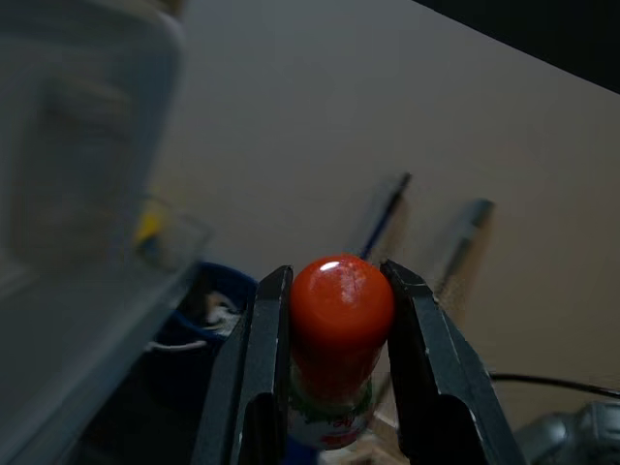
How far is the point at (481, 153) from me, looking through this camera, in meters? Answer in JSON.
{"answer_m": 0.857}
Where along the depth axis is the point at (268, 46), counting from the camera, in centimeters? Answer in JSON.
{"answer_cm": 88.1}
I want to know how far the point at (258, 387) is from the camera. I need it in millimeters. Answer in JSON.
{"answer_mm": 68}
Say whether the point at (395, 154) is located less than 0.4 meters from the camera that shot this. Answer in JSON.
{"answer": false}
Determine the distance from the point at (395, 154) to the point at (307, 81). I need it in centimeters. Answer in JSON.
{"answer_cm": 25.7}
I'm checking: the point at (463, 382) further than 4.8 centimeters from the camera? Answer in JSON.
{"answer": true}
